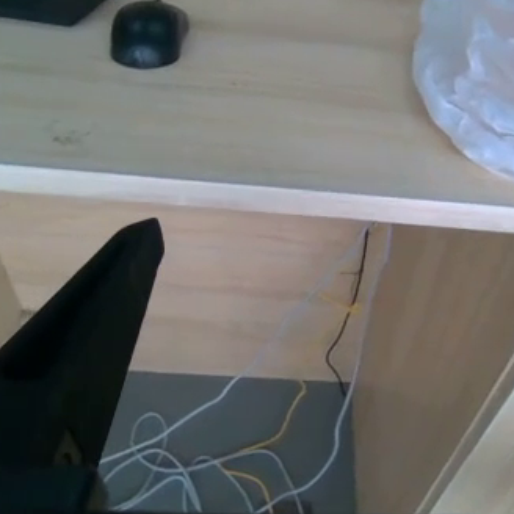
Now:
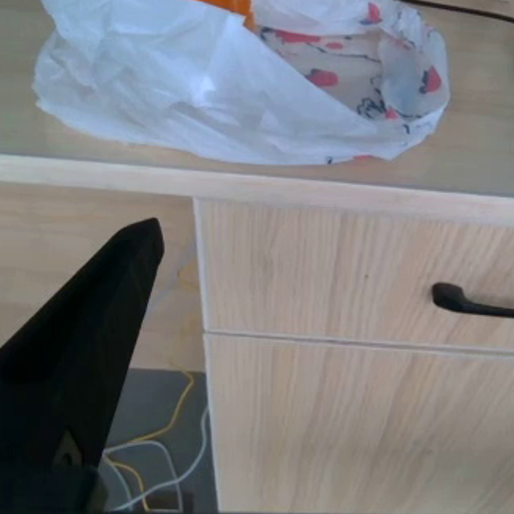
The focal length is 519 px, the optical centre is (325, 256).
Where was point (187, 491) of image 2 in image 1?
[307, 501]
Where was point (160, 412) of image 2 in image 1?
[268, 422]
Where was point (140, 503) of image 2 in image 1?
[267, 512]
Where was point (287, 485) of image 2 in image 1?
[508, 499]
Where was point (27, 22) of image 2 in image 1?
[340, 56]
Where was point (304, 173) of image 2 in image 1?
out of view
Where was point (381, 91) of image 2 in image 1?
out of view
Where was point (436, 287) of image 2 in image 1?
out of view
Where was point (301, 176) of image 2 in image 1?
out of view
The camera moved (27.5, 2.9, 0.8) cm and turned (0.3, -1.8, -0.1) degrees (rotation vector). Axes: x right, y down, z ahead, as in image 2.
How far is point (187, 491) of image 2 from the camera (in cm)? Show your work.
Same point in image 1: (307, 501)
Lens distortion: small
Corrected for the turn = (307, 501) rotated by (-0.3, 1.8, 0.1) degrees = (323, 504)
Shift in x = 323 - 187 = 136 px
Pixels from centre = 323 - 325 = -2 px
Depth = (focal length * move right - pixels from centre * move ahead) / shift = (519 * 27.5 - (-2) * 0.8) / 136 = (14272.5 - (-1.6)) / 136 = 14274.1 / 136 = 105.0 cm
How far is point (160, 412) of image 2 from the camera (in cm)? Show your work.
Same point in image 1: (268, 422)
Lens distortion: small
Corrected for the turn = (268, 422) rotated by (-0.3, 1.8, 0.1) degrees = (284, 424)
Shift in x = 284 - 160 = 124 px
Pixels from centre = 284 - 325 = -41 px
Depth = (focal length * move right - pixels from centre * move ahead) / shift = (519 * 27.5 - (-41) * 0.8) / 124 = (14272.5 - (-32.8)) / 124 = 14305.3 / 124 = 115.4 cm
